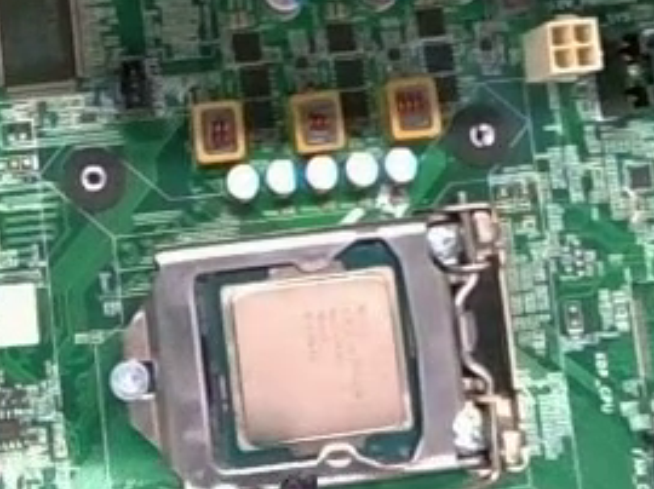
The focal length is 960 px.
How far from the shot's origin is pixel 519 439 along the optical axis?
0.190 meters

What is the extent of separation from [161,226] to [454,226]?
0.183 ft

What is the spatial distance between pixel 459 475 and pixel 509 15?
88 mm

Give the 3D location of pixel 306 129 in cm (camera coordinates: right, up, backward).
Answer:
(-0.4, 2.1, -17.7)

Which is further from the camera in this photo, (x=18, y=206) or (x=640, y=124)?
(x=640, y=124)

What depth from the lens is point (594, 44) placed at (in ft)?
0.593

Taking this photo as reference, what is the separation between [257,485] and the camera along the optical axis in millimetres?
181

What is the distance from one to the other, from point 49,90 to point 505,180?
8.9cm

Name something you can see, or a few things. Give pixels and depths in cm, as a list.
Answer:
- green motherboard (589,257): 19.5 cm
- cpu (318,357): 18.0 cm
- socket (463,366): 18.8 cm

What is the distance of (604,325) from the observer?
195 millimetres

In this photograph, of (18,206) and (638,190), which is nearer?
(18,206)

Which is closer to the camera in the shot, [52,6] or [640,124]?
[52,6]

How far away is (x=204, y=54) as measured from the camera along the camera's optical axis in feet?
0.591

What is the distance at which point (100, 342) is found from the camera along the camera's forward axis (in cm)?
17.9

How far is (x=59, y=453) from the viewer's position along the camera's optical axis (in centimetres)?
17.8

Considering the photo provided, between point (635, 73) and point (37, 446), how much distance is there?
5.19 inches

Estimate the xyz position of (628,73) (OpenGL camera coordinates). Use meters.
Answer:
(0.057, 0.033, -0.187)

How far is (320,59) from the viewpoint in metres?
0.184
